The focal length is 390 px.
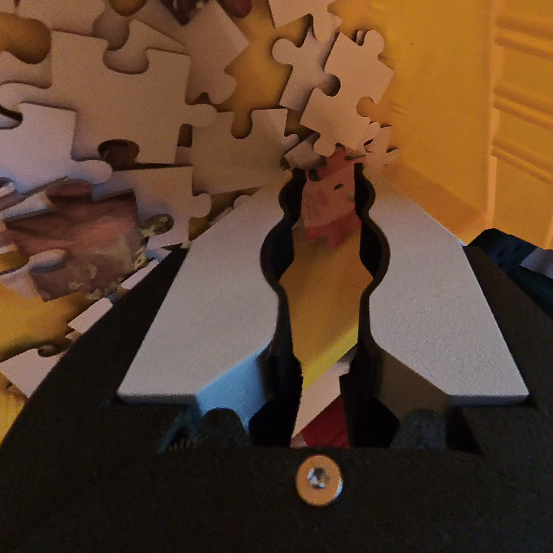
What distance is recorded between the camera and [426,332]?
0.073 m

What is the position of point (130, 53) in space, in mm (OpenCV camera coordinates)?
(-37, -58, 98)

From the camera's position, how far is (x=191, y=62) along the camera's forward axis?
0.353 feet

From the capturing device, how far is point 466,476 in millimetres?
53

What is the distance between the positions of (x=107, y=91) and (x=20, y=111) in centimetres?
1.9

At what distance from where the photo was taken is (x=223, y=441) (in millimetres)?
64

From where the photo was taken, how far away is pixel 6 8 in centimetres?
8.3

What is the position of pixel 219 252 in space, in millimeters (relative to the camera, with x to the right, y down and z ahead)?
(-13, -7, 97)

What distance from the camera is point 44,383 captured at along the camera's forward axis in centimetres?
7.6

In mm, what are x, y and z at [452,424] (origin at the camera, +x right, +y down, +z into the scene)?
(29, 23, 65)

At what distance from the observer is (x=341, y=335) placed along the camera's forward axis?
167mm

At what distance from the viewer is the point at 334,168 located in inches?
6.18

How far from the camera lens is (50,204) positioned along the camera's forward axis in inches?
4.42
